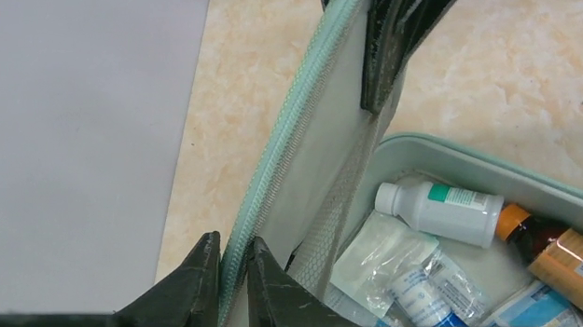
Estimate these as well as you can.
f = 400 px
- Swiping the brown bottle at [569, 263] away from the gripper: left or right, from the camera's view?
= right
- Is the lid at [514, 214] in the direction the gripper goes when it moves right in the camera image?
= yes
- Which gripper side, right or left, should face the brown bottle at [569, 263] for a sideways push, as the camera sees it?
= right
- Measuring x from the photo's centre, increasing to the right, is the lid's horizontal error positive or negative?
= positive
